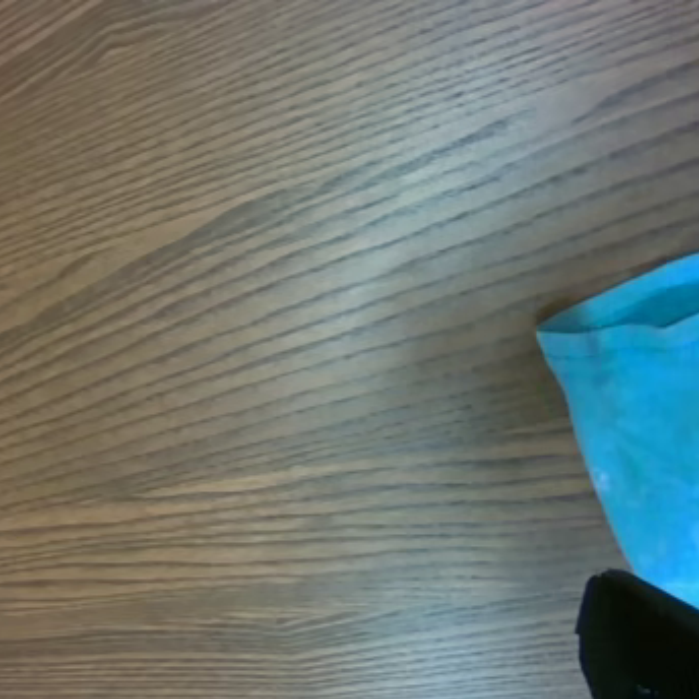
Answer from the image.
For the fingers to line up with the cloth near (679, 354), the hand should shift 14.5 cm right.
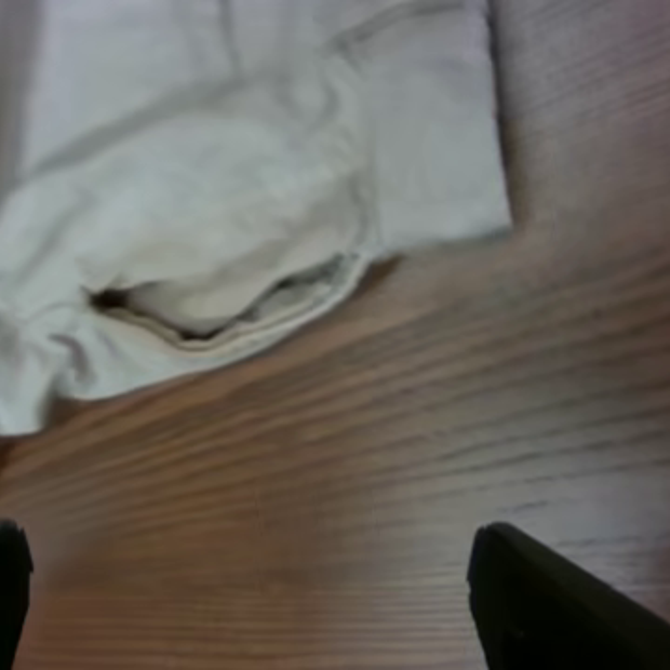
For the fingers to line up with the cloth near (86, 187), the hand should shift 7.4 cm left.
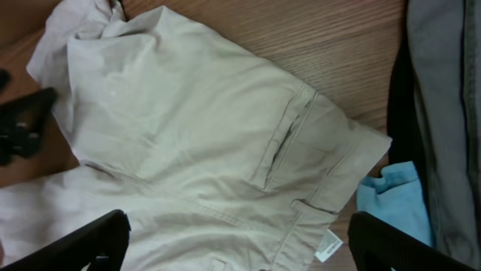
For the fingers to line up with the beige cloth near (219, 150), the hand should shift 2.5 cm left.
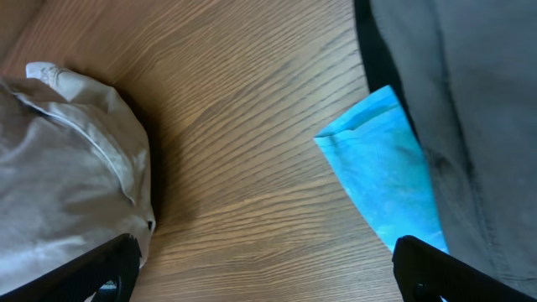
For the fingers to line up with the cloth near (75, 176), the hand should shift 18.5 cm left.
